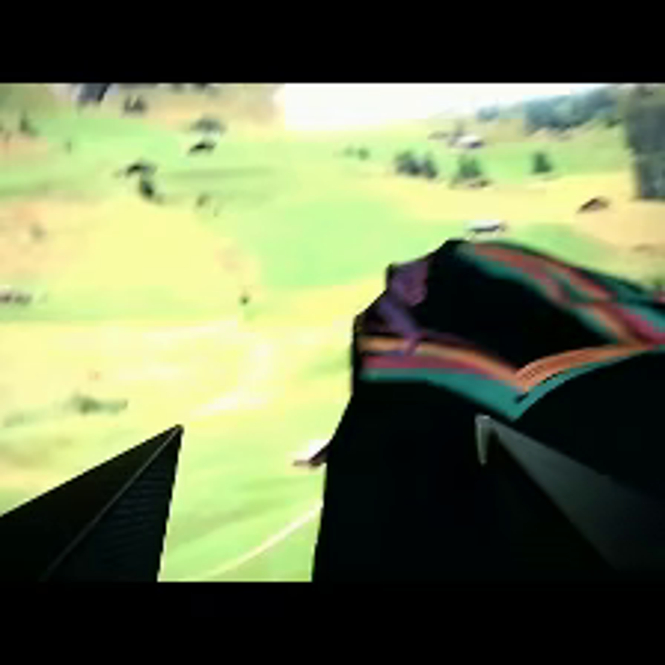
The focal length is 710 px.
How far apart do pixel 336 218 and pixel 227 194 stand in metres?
0.057

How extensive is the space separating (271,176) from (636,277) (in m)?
0.197

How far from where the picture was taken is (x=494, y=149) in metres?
0.367

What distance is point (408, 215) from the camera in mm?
365

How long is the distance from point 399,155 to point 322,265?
6.9 cm

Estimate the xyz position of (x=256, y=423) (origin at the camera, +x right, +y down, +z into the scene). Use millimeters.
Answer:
(-26, 39, 355)

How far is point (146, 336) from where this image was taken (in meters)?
0.354

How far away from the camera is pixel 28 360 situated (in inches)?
13.73

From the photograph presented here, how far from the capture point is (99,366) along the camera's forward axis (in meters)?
0.351

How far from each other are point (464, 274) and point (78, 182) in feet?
0.659

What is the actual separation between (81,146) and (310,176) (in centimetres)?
11.4

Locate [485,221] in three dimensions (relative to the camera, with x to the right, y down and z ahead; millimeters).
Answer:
(90, -63, 368)

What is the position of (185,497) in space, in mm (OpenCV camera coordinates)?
(-61, 76, 352)

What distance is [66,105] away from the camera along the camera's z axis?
351 mm

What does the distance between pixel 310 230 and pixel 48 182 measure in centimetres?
13.1

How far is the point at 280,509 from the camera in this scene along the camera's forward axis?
35.4cm

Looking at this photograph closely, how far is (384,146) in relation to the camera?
1.192 feet

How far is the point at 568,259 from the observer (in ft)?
1.215
